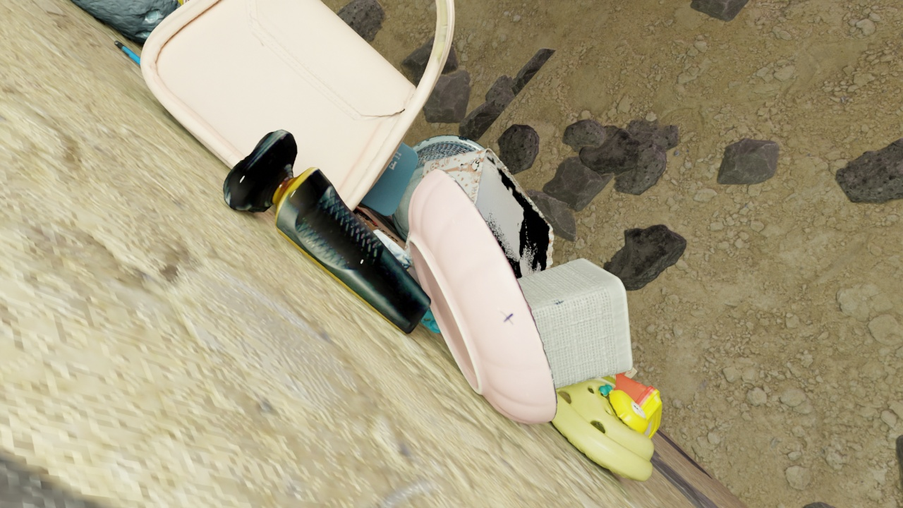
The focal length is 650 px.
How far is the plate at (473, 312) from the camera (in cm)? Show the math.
Edges: (425, 176), (532, 424)
Physical span across the view ≈ 19.1 cm
Span in the image = sqrt((532 - 425)^2 + (424 - 176)^2) = 270 px
Depth = focal length * physical span / span in the image = 650 * 19.1 / 270 = 46.0 cm
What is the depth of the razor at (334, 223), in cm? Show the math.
Edges: (248, 155), (417, 325)
Physical span across the view ≈ 16.1 cm
Span in the image = sqrt((417 - 248)^2 + (325 - 155)^2) = 240 px
Depth = focal length * physical span / span in the image = 650 * 16.1 / 240 = 43.6 cm
